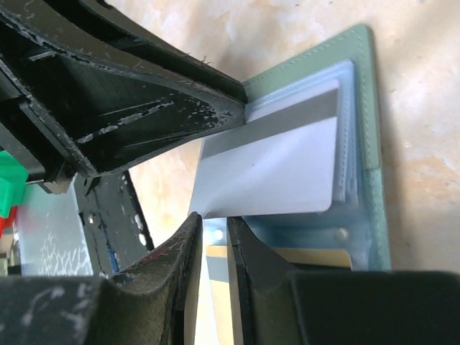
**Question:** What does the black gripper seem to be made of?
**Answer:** It seems to be made of hard black plastic.

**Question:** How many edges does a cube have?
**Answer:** Twelve edges

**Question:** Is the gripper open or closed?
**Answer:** It looks partly open.

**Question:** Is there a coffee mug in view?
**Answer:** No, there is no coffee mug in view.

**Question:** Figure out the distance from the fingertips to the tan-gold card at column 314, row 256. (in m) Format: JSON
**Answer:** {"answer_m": 0.050}

